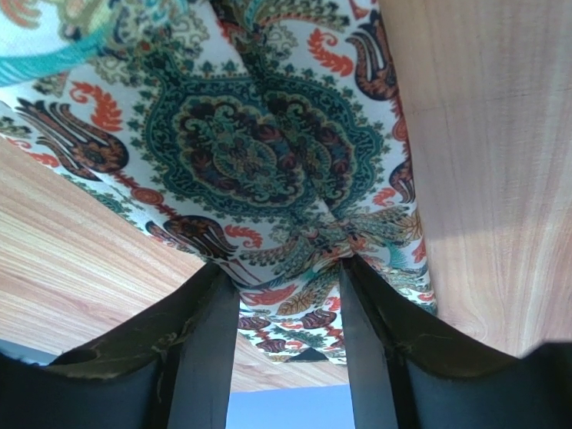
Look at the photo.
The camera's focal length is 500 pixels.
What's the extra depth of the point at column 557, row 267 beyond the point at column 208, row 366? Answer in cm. Roughly 6.7 centimetres
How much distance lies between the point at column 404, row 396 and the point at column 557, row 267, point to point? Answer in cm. Roughly 12.6 centimetres
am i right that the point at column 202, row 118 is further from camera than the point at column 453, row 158 No
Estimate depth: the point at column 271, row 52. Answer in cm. Roughly 7.4 centimetres
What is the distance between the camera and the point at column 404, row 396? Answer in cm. Roughly 5.9 centimetres
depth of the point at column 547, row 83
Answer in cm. Roughly 8.5 centimetres
